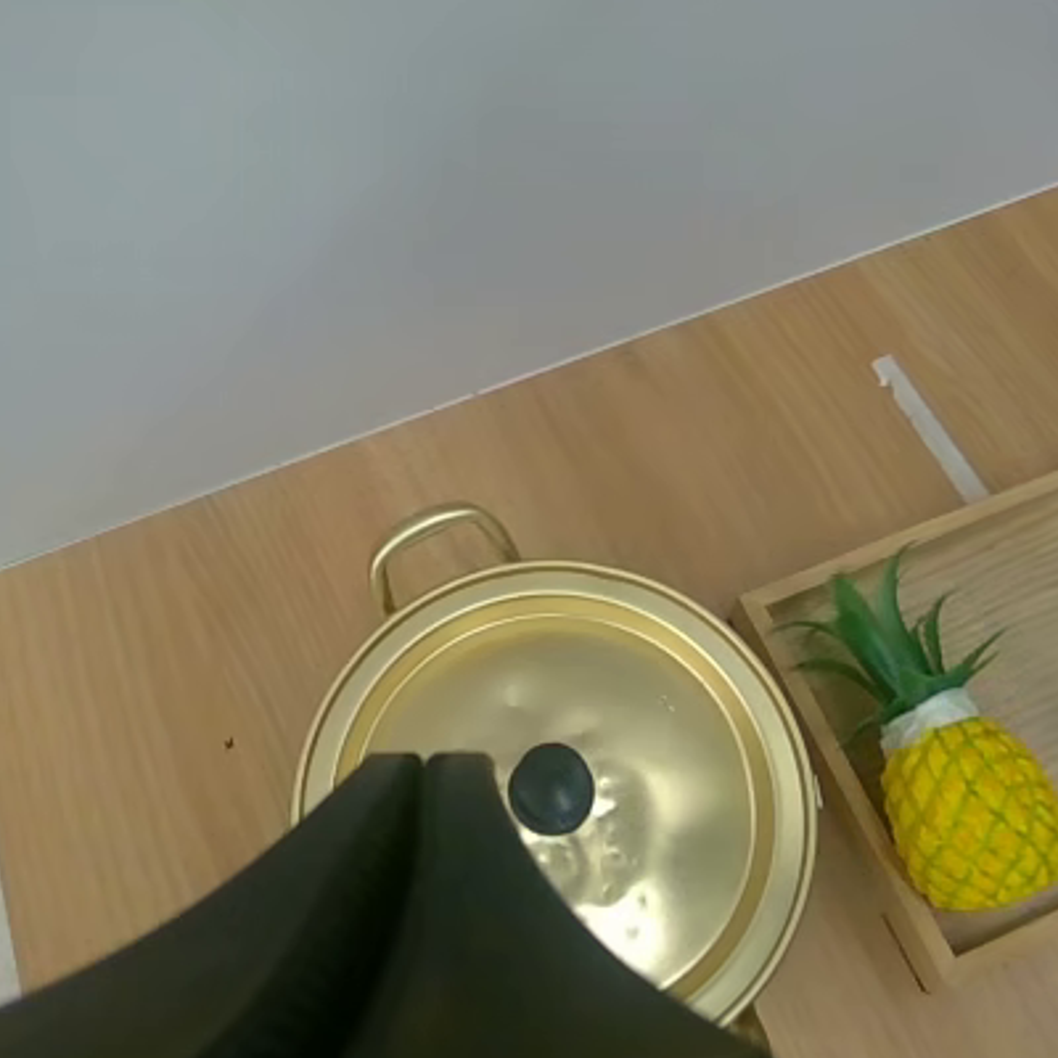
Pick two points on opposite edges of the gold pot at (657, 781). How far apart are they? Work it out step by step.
Real size ≈ 16.7 cm
Edge pixels: (365, 647), (813, 863)
Size in the image = √((813 - 365)² + (863 - 647)²) = 497 px
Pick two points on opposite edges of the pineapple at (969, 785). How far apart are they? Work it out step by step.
Real size ≈ 11.3 cm
Edge pixels: (875, 601), (1025, 896)
Size in the image = √((1025 - 875)² + (896 - 601)²) = 331 px
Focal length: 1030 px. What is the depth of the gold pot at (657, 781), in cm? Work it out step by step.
Distance from the camera = focal length · real size / size in the image = 1030 · 16.7 / 497 = 34.6 cm
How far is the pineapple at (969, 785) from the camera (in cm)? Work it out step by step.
Distance from the camera = focal length · real size / size in the image = 1030 · 11.3 / 331 = 35.2 cm
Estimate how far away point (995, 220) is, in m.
0.537
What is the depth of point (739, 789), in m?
0.344
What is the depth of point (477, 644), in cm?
37.0
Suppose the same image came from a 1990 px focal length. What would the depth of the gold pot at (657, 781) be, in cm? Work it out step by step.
Distance from the camera = focal length · real size / size in the image = 1990 · 16.7 / 497 = 66.9 cm
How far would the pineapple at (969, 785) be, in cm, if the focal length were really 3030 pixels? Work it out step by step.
Distance from the camera = focal length · real size / size in the image = 3030 · 11.3 / 331 = 103.4 cm
